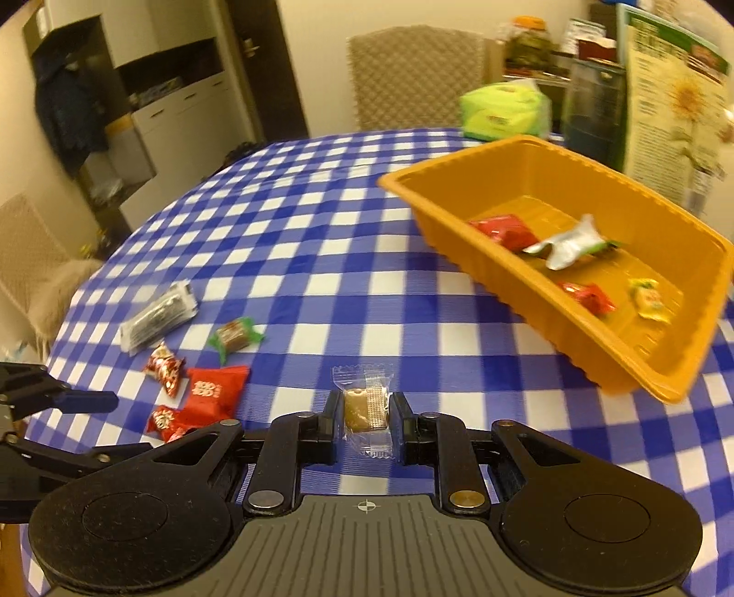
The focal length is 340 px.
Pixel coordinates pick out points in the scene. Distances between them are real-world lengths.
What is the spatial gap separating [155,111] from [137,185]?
0.535 meters

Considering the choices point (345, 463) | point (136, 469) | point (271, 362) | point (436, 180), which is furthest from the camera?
point (436, 180)

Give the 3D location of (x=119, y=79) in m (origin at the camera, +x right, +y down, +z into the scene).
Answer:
(-1.537, -1.483, 1.328)

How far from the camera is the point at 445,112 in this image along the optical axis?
940 mm

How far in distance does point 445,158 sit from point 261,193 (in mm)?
274

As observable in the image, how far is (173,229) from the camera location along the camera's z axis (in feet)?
1.439

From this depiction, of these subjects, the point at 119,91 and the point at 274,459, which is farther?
the point at 119,91

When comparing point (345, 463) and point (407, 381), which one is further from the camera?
point (407, 381)

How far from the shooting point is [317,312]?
0.274 metres

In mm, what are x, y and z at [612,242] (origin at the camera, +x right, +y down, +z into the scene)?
(222, -67, 245)

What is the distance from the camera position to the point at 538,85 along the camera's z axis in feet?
2.313

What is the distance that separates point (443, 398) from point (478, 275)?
105 millimetres

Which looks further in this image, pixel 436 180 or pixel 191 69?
pixel 191 69

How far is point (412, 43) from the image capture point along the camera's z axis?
80.8cm

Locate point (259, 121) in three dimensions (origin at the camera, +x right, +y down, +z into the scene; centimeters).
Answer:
(-101.3, -188.9, 281.5)

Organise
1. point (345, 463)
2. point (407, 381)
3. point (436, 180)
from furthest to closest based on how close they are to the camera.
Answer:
point (436, 180), point (407, 381), point (345, 463)

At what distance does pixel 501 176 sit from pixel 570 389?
240 mm

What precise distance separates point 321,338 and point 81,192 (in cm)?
237.4

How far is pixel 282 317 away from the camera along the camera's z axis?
276 mm

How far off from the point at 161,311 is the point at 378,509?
0.301m

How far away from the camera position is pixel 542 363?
0.689 ft

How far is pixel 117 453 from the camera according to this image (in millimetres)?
163

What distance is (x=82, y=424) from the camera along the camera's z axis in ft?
0.754
